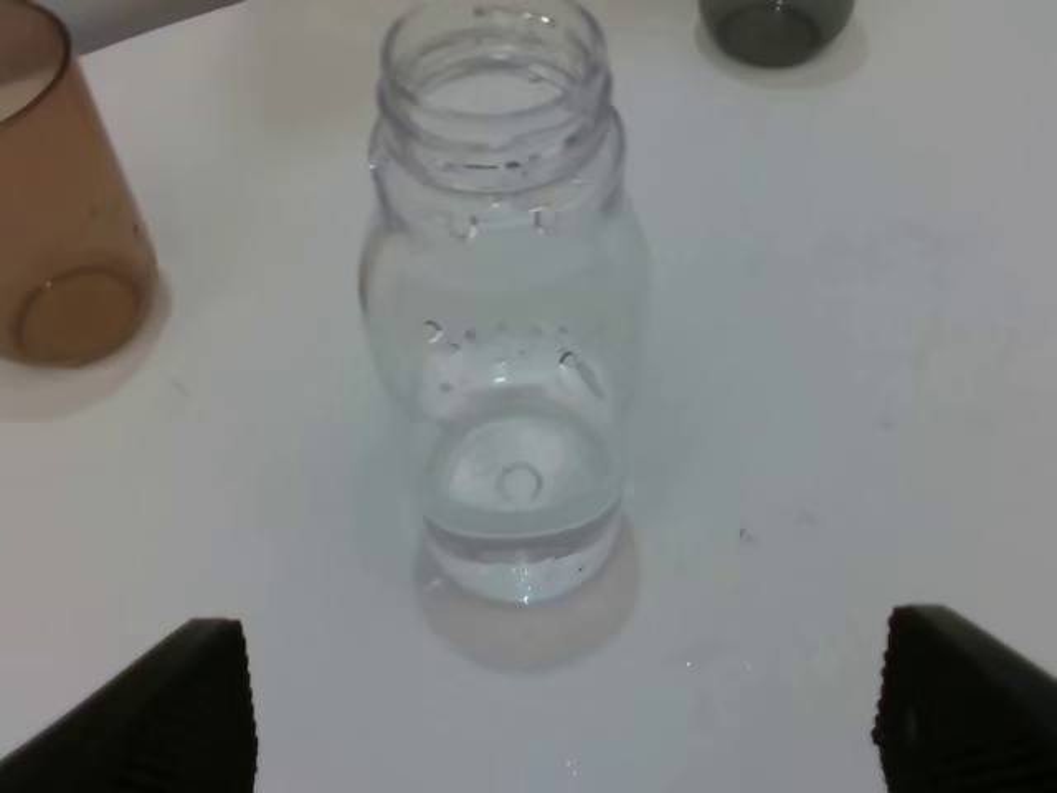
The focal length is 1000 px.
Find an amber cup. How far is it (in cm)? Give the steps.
Position in the image: (78, 273)
Edge pixels: (78, 65), (78, 364)
Span in pixels = 364 - 65 = 299 px
Physical span ≈ 8.9 cm
Distance from the camera = focal length × physical span / span in pixels = 1000 × 8.9 / 299 = 29.8 cm
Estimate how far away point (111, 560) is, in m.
0.261
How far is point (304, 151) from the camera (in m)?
0.362
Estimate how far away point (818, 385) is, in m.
0.287
